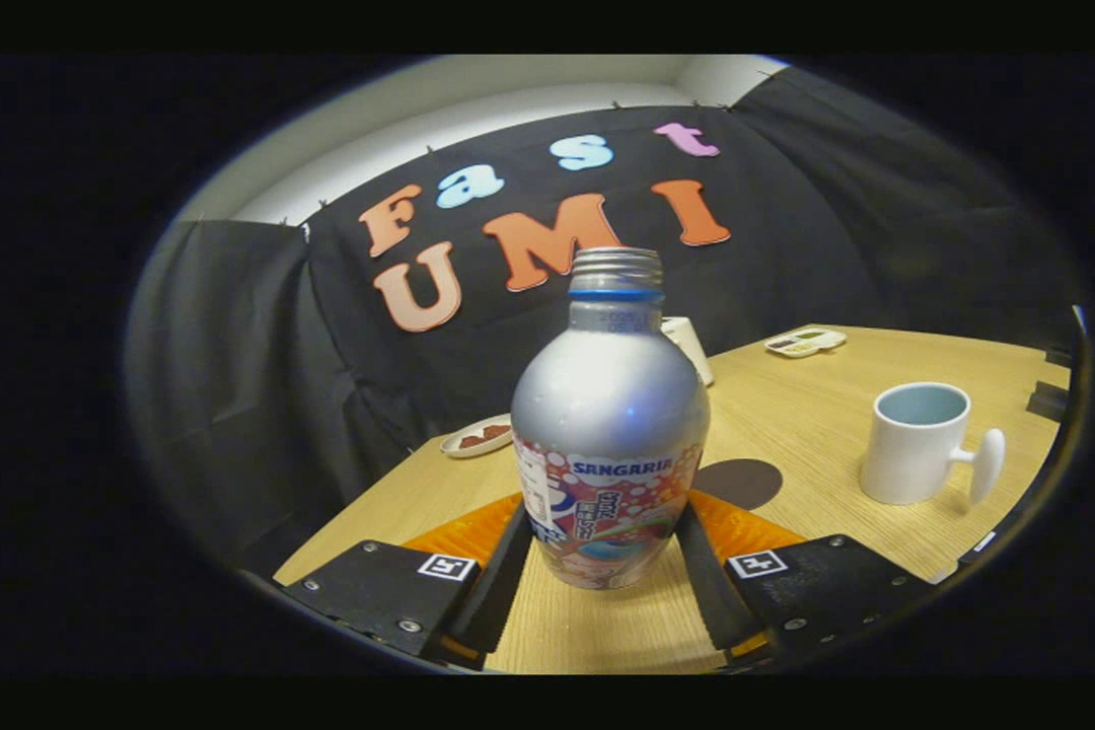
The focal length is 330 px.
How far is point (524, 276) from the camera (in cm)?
73.4
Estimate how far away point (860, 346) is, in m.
0.402
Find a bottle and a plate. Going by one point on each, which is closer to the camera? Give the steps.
Bottle: at (609, 396), depth ~ 8.1 cm
Plate: at (460, 452), depth ~ 55.7 cm
Compare the depths: 8.1 < 55.7
Closer: bottle
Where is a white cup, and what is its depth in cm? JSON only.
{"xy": [677, 327], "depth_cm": 52.2}
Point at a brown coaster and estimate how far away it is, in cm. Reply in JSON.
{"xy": [740, 480], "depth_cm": 24.4}
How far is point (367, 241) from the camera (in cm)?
70.0
